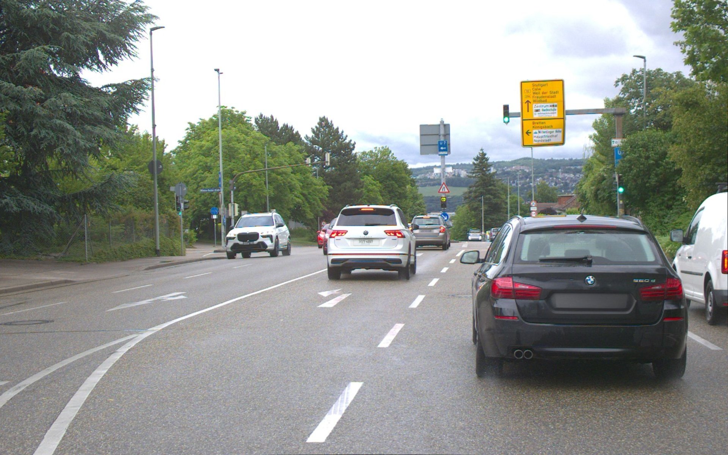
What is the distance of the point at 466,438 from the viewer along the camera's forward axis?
348 inches

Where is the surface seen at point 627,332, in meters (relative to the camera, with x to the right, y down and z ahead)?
(2.11, 0.86, 10.29)

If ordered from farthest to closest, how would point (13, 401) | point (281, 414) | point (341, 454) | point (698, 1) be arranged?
point (698, 1) → point (13, 401) → point (281, 414) → point (341, 454)

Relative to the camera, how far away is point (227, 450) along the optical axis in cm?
839

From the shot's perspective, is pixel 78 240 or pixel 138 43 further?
pixel 78 240

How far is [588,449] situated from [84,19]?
35.3 meters

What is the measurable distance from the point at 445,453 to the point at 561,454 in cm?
74

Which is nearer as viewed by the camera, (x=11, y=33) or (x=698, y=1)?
(x=698, y=1)

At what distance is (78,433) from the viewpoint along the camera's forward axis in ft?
29.7

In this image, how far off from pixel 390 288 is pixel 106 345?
36.5ft

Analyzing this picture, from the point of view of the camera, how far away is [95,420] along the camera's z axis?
9.50 m

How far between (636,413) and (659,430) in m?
0.77

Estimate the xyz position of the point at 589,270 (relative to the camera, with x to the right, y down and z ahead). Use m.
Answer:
(1.80, 0.37, 10.29)

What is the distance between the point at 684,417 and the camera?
963cm

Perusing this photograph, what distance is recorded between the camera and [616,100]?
239ft

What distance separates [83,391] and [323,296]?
1202cm

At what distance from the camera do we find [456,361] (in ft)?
43.2

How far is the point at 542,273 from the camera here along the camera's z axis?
1034cm

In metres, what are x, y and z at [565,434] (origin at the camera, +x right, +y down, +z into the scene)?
(1.40, 1.44, 8.93)

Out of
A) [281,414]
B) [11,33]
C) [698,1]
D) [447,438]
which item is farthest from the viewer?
[11,33]

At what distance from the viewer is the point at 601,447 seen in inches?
333

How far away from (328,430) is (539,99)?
50.9 meters

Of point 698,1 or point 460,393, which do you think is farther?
point 698,1
